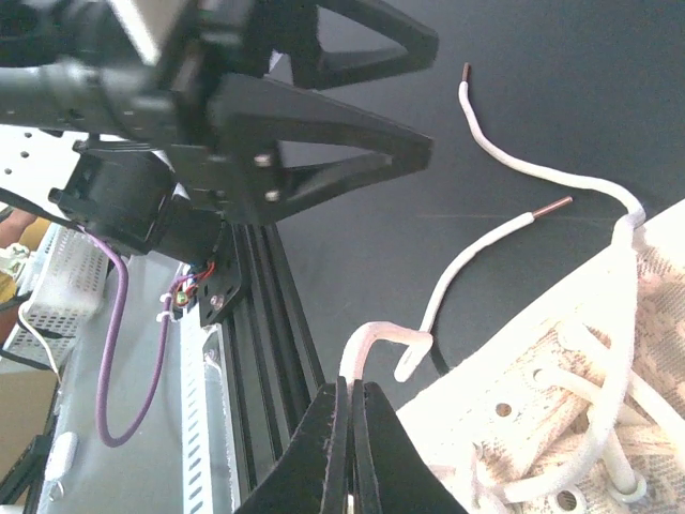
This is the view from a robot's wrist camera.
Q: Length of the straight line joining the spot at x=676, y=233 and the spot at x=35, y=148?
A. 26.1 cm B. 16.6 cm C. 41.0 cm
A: C
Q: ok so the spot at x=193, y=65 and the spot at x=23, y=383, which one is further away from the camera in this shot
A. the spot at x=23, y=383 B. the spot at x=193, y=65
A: A
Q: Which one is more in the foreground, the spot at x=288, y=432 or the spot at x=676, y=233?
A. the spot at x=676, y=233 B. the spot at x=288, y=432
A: A
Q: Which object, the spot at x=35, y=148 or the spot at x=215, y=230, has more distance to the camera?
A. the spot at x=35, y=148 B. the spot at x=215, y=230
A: B
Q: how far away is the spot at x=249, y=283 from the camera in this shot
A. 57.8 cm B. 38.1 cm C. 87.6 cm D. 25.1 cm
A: B
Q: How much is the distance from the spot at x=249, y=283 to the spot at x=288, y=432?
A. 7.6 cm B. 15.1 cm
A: B
